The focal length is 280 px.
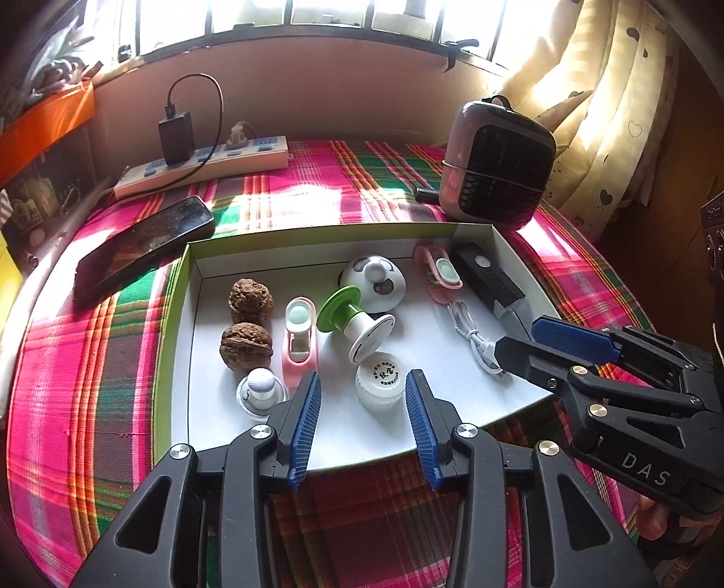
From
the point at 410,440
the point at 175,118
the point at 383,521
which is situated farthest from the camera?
the point at 175,118

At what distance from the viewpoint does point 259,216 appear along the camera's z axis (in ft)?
0.79

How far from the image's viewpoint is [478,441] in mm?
71

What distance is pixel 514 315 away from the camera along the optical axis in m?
0.20

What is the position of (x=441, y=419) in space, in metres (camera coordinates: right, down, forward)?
(0.026, 0.037, 0.084)

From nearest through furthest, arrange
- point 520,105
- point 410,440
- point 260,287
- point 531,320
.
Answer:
1. point 410,440
2. point 260,287
3. point 531,320
4. point 520,105

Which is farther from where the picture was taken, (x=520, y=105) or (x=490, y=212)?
(x=520, y=105)

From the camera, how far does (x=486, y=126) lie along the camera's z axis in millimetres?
192

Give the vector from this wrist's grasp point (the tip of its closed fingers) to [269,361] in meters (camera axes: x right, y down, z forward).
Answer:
(-0.048, -0.006, 0.008)

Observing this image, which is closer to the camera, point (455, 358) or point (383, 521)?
point (383, 521)

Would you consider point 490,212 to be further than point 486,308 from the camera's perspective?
Yes

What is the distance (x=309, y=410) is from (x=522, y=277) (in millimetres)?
181

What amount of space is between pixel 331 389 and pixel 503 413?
0.11 meters

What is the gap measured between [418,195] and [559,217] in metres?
0.27

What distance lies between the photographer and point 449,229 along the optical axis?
0.21 metres

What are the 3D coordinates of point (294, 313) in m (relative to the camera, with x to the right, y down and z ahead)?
(-0.037, 0.003, 0.149)

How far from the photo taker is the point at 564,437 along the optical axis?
13.8 cm

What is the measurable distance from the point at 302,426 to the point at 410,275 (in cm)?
15.2

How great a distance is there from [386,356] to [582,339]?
114 millimetres

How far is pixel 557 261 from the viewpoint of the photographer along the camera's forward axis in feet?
0.88

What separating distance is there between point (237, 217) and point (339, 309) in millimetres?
162

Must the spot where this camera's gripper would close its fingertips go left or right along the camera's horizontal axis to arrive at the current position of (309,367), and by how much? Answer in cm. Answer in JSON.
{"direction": "left", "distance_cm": 2.6}

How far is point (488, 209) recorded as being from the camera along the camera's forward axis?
25.2 cm

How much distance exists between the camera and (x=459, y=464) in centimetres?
6.7

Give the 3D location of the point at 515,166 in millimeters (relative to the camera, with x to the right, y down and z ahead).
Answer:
(147, -135, 214)

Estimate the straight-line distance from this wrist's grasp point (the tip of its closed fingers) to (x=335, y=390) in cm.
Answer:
2.5

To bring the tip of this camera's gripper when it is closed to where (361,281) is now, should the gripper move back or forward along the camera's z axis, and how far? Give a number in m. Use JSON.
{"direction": "forward", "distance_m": 0.046}
